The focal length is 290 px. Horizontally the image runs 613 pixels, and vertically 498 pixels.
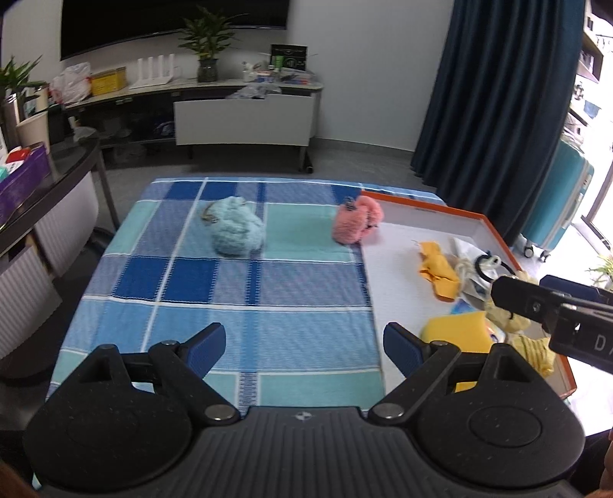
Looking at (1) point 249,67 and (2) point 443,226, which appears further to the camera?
(1) point 249,67

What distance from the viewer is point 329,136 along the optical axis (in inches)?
60.79

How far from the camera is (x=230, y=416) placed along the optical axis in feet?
0.192

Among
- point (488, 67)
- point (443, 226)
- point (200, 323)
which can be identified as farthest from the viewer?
point (488, 67)

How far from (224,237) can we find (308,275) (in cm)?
10.2

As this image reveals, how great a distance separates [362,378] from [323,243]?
18.1 cm

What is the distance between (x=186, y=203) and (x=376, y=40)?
140.6cm

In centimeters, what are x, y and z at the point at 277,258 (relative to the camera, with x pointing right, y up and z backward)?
(-3.4, 0.5, -33.3)

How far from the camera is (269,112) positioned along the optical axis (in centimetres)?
102.3

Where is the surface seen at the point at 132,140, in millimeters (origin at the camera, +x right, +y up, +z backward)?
(-836, 589, -1105)

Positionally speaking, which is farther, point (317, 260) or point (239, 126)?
point (239, 126)

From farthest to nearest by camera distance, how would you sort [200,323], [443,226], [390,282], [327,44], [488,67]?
[327,44] → [488,67] → [443,226] → [390,282] → [200,323]

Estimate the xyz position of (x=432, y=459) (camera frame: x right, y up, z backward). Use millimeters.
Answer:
(25, -39, -43)

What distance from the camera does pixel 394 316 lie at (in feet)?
0.941

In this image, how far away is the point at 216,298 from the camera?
0.912 feet

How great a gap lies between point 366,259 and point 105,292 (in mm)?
310

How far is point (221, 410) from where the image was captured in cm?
6.1

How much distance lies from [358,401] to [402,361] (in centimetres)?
12.9

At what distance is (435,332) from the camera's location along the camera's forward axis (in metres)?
0.234

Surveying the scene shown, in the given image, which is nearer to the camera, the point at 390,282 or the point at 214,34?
the point at 390,282

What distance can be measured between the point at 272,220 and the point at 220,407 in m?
0.341

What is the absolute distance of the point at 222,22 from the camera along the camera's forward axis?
880 millimetres

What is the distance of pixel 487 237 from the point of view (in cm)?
39.1
